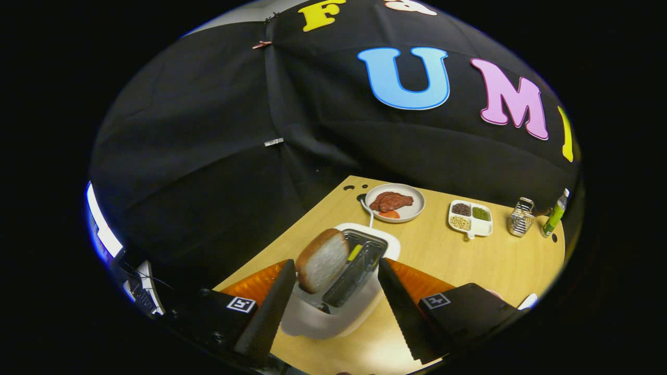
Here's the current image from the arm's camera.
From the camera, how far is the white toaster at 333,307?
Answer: 154 mm
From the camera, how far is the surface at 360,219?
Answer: 538 mm
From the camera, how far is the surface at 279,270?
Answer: 119 mm
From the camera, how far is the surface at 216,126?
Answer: 516 mm
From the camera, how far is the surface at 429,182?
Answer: 646 mm
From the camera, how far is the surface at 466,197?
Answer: 529 mm
